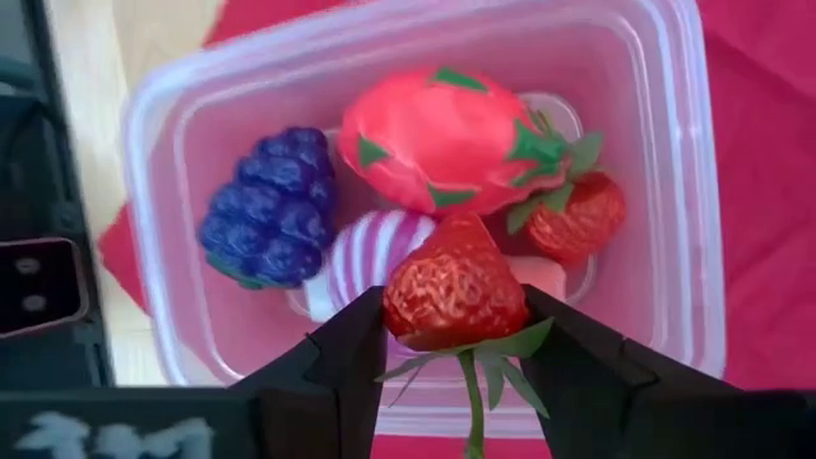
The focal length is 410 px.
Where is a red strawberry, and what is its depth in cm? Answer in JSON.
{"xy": [454, 293], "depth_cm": 8.4}
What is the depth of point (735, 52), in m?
0.128
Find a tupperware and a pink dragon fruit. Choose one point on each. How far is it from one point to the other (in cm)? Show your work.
Tupperware: pixel (663, 166), depth ≈ 10.0 cm
Pink dragon fruit: pixel (439, 140), depth ≈ 11.4 cm
Difference across the image ≈ 5.5 cm
Depth difference = 11.4 − 10.0 = 1.4 cm
Total distance = √(difference across the image² + depth difference²) = √(5.5² + 1.4²) = 5.7 cm
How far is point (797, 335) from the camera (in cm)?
13.1
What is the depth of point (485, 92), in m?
0.115
